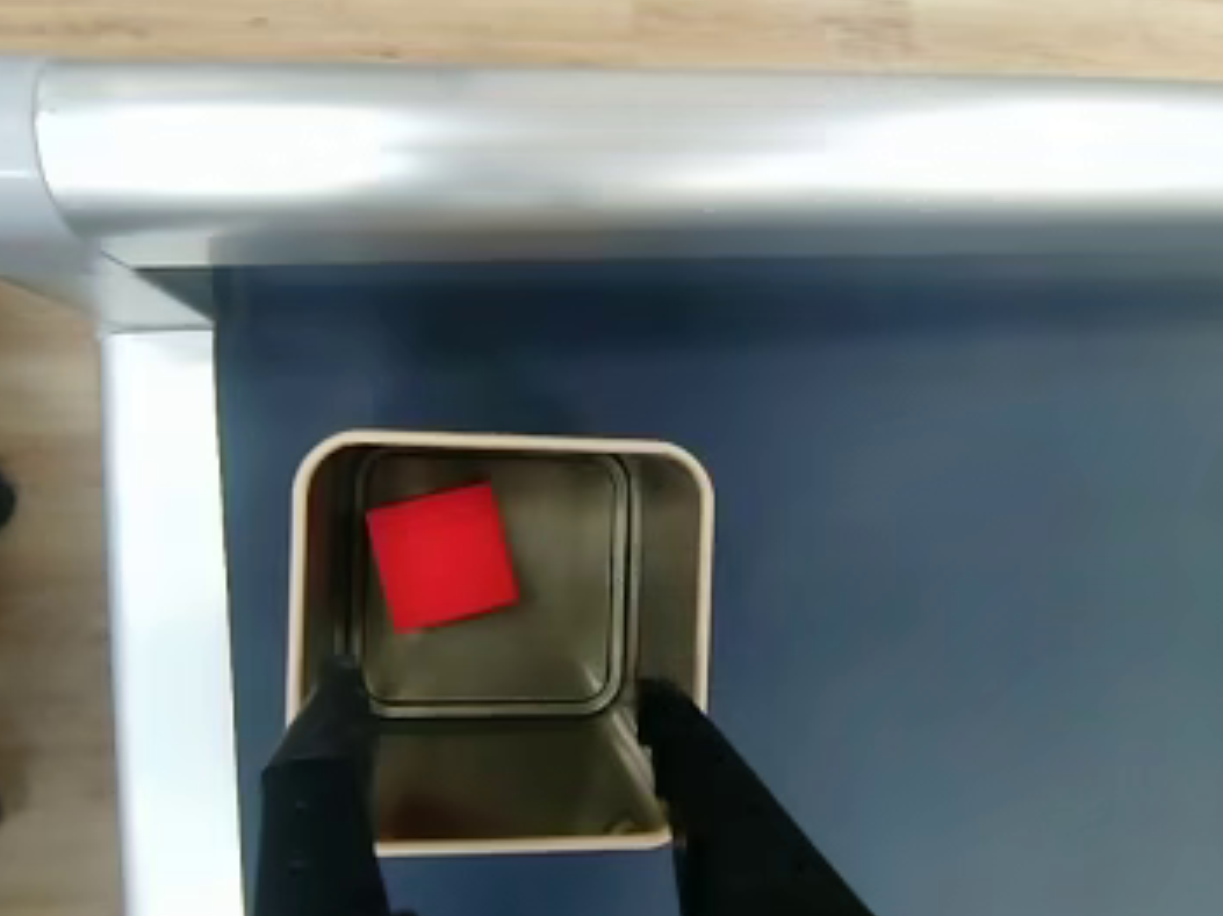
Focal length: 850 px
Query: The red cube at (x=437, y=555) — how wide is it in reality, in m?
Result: I'd say 0.034 m.
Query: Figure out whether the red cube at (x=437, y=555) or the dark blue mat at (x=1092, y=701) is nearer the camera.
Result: The red cube, by the look of it.
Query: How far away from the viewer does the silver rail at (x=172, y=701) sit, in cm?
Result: I'd say 22.4 cm.
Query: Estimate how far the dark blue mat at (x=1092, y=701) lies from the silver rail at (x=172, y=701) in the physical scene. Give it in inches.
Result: It's about 10.7 in.
